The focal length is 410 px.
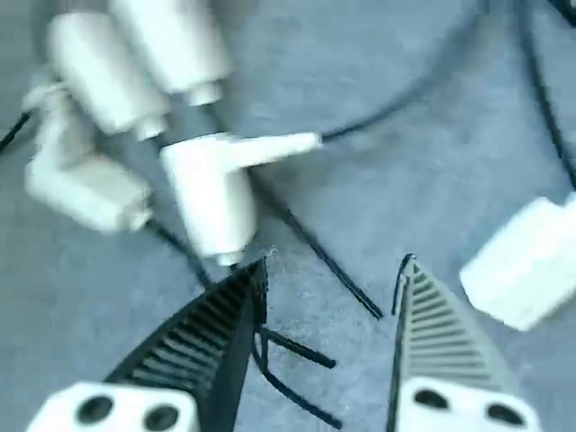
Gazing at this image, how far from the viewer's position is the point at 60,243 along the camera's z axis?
0.801 ft

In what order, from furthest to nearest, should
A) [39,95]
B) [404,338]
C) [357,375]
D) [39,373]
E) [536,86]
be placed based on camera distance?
1. [39,373]
2. [357,375]
3. [39,95]
4. [536,86]
5. [404,338]

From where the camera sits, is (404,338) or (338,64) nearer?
(404,338)

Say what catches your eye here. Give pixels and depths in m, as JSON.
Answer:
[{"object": "white block", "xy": [526, 261], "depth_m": 0.163}]

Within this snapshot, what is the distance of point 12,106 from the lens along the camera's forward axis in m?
0.218

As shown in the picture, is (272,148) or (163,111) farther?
(163,111)

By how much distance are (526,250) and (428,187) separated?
0.151 feet

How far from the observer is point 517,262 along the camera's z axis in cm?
16.5

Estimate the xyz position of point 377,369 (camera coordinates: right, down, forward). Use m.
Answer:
(0.048, 0.083, 0.220)

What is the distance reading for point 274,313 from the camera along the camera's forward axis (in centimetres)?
22.4

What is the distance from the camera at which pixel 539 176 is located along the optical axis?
169mm

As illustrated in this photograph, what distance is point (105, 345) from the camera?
0.264 metres

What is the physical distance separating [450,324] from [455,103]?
10.6cm

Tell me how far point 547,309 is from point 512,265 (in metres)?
0.023

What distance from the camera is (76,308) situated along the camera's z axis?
0.259 metres

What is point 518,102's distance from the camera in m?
0.162

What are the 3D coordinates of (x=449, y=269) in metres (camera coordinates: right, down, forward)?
(0.076, 0.025, 0.192)

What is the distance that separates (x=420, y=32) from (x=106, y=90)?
0.425 feet
